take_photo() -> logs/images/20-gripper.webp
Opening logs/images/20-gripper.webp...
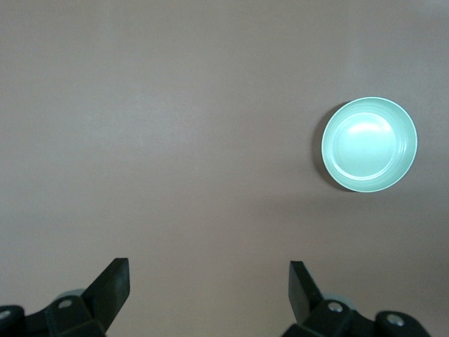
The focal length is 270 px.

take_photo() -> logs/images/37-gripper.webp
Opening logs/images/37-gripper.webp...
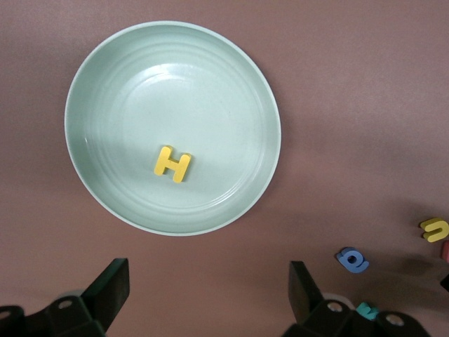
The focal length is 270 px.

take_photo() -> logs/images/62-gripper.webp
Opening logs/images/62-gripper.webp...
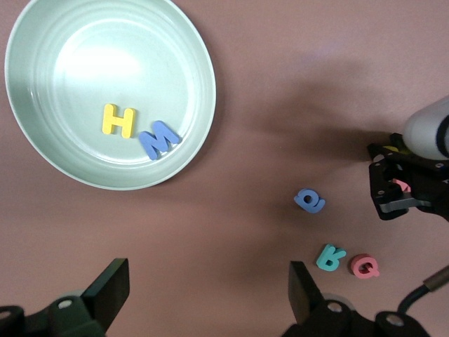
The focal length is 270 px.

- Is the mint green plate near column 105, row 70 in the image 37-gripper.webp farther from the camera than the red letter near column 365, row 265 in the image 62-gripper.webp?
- no
